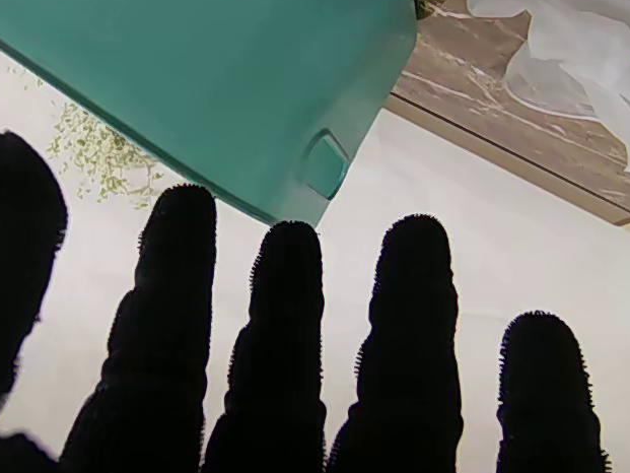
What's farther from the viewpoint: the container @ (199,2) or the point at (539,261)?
the point at (539,261)
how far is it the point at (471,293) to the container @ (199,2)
approximately 409mm
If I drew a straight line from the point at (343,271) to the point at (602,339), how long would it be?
approximately 233mm
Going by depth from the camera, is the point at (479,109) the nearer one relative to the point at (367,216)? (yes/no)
yes
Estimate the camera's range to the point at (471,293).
approximately 561mm
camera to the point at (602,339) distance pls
approximately 533mm
